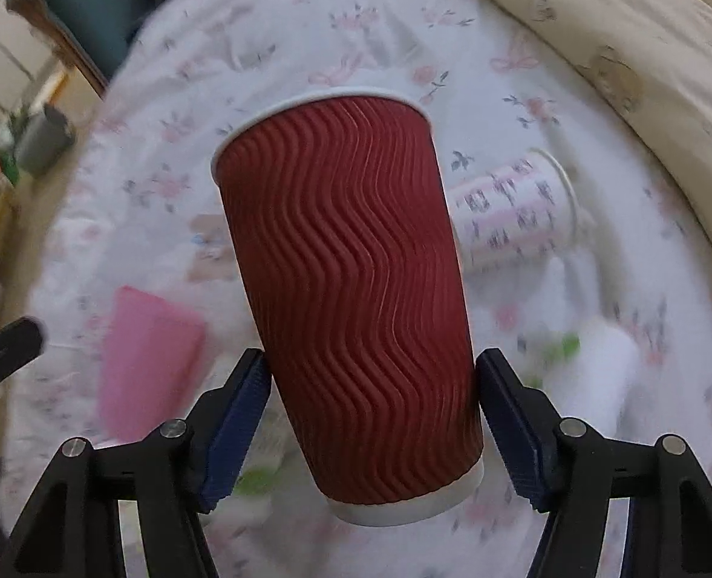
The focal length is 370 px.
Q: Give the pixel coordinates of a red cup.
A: (348, 280)
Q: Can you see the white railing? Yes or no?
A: no
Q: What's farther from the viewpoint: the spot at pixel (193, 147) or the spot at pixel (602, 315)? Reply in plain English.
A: Of the spot at pixel (193, 147) and the spot at pixel (602, 315), the camera is farther from the spot at pixel (193, 147).
